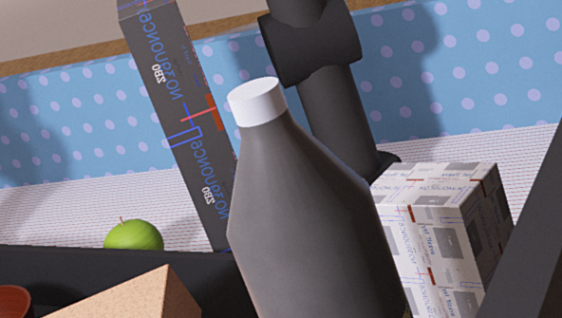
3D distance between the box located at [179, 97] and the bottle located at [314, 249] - 419 mm
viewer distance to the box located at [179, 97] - 953 mm
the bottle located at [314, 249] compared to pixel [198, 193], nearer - the bottle located at [314, 249]
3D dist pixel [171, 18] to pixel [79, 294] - 339 mm
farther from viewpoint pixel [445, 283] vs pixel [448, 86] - pixel [448, 86]
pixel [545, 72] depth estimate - 1113 mm
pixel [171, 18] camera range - 927 mm
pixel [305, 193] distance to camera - 565 mm
